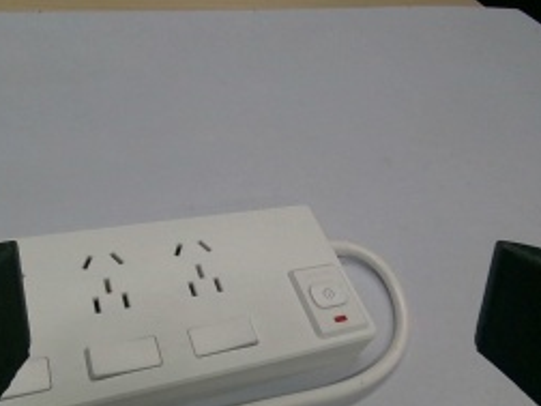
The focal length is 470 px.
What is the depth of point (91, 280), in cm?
21.1
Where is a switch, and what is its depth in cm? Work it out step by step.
Position in the image: (119, 357)
Opposite edges: (89, 362), (157, 349)
Apparent span = √((157 − 89)² + (362 − 349)²) = 69 px
Actual span ≈ 2.8 cm
Distance from the camera = focal length × actual span ÷ apparent span = 470 × 2.8 ÷ 69 = 19.1 cm
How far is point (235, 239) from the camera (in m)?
0.242
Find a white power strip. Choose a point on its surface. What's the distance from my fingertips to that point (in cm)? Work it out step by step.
Where the fingertips would meet: pixel (262, 262), depth ≈ 11.2 cm
White power strip: pixel (200, 306), depth ≈ 21.5 cm
Forward = object depth − fingertip depth = 21.5 − 11.2 = 10.3 cm
Right of the fingertips ≈ -1.9 cm
Down from the fingertips ≈ 2.2 cm
Total distance = √(forward² + right² + down²) = √(10.3² + (-1.9)² + 2.2²) = 10.7 cm
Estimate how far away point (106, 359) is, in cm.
18.9
